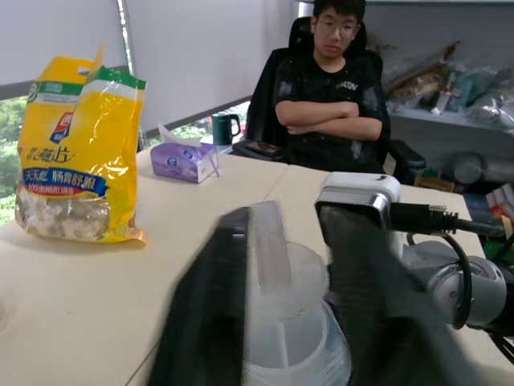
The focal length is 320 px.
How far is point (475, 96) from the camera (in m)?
1.347
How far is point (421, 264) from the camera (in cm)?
25.6
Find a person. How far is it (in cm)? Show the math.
Pixel: (332, 88)
Edge pixels: (275, 86), (381, 86)
Apparent size = 381 - 275 = 106 px
Real size ~ 40.4 cm
Distance = focal length * real size / apparent size = 320 * 40.4 / 106 = 122.0 cm
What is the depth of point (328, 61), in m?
1.152
